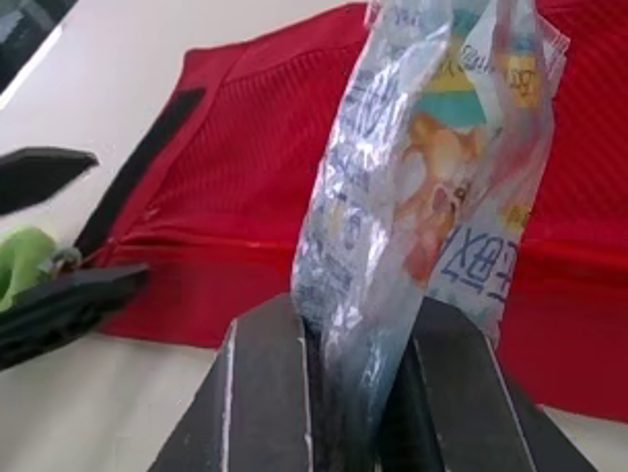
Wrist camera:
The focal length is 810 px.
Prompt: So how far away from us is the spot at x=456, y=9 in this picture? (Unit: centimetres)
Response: 7.8 cm

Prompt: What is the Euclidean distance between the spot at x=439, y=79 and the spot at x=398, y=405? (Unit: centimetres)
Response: 3.0 cm

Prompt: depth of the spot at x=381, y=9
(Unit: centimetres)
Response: 8.6 cm

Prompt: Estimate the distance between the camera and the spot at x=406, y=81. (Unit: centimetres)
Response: 7.7 cm

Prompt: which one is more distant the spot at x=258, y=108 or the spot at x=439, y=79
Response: the spot at x=258, y=108

